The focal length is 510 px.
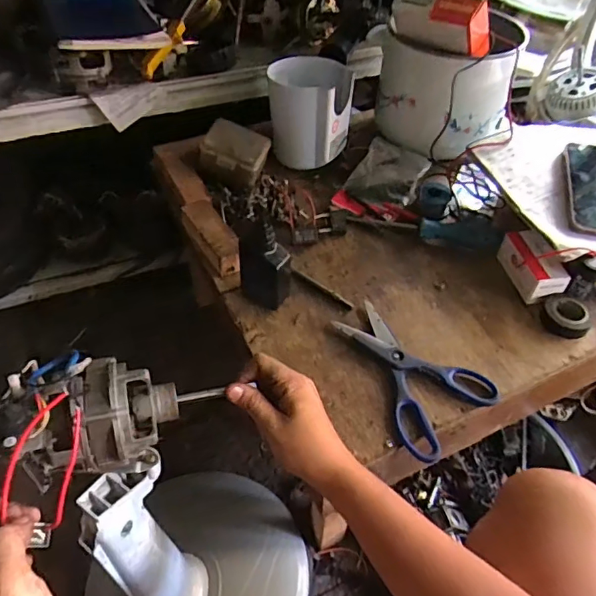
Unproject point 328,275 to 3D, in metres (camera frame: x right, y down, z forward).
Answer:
(0.041, -0.030, 0.677)

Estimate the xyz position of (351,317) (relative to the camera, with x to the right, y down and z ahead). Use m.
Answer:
(0.066, 0.024, 0.627)

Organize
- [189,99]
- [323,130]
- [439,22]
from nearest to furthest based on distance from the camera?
[439,22] < [323,130] < [189,99]

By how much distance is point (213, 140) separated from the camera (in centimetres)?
75.1

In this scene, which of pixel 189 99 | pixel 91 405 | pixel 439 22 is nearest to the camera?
pixel 91 405

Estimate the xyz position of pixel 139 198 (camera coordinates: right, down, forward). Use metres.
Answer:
(-0.323, -0.204, 1.032)

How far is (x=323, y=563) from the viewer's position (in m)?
0.730

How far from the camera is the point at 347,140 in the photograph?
0.825 m

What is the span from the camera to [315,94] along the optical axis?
72.4 centimetres

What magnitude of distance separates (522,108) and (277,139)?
24.81 inches

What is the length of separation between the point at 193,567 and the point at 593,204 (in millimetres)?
692

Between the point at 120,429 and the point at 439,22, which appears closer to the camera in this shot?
the point at 120,429

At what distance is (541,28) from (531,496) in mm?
983

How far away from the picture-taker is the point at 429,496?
73.8 centimetres

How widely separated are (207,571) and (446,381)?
40.1cm

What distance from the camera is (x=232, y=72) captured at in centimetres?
84.2

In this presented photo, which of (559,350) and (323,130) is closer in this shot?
(559,350)

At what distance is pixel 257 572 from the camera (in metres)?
0.680

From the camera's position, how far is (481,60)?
716 mm

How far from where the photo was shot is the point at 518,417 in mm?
805

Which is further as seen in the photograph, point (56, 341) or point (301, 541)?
point (56, 341)

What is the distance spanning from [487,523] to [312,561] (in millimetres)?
357

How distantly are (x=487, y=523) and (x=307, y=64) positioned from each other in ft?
2.167
